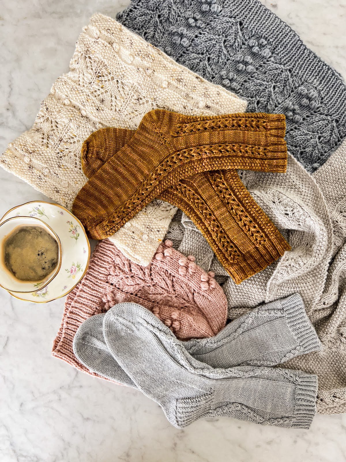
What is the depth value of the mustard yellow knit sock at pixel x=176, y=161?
Approximately 66.7 cm
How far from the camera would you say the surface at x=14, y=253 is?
Approximately 59.8 cm
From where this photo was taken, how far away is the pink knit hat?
Approximately 68.1 cm
